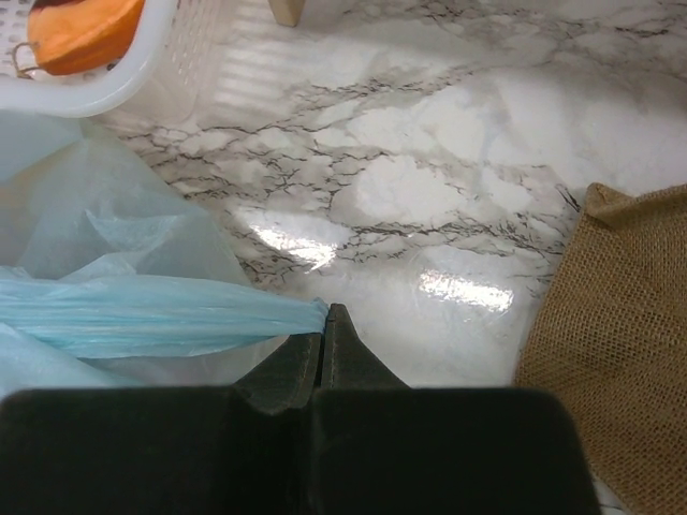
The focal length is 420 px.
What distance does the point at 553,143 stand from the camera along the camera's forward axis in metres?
0.256

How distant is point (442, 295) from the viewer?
25.3cm

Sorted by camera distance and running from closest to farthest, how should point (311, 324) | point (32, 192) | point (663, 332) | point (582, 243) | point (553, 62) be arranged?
1. point (311, 324)
2. point (663, 332)
3. point (32, 192)
4. point (582, 243)
5. point (553, 62)

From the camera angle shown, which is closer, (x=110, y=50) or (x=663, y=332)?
(x=663, y=332)

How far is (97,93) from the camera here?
0.566ft

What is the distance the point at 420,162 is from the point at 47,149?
201 millimetres

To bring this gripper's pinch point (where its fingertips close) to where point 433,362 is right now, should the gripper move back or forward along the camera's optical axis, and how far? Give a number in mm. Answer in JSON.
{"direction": "forward", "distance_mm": 100}

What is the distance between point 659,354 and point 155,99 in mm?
297

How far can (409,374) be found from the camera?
0.820 ft

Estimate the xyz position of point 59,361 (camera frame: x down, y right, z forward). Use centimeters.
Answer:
(3.2, -9.1, 13.3)

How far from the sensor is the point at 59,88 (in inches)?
6.88

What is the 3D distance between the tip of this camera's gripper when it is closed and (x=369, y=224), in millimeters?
122

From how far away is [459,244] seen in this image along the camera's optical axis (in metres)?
0.255

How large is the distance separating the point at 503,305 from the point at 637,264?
0.070m

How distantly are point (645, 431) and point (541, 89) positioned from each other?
0.199 metres

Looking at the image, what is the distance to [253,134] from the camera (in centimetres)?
27.5

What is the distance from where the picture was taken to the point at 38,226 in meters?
0.201

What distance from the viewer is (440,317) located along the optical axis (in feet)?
0.826

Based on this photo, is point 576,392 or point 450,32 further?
point 450,32

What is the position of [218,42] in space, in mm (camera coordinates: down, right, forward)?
(-147, -87, 283)

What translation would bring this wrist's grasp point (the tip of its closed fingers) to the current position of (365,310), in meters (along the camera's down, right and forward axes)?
(0.011, 0.018, 0.107)

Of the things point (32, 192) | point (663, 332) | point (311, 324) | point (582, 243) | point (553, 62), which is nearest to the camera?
point (311, 324)

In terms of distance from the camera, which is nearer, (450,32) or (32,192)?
(32,192)

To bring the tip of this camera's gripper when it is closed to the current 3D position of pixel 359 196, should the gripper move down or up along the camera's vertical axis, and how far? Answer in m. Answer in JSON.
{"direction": "up", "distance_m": 0.059}

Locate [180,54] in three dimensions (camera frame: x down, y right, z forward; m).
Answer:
(-0.132, -0.106, 0.267)

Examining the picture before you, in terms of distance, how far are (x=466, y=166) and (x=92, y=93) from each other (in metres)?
0.199

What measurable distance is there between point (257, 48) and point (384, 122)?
0.102 metres
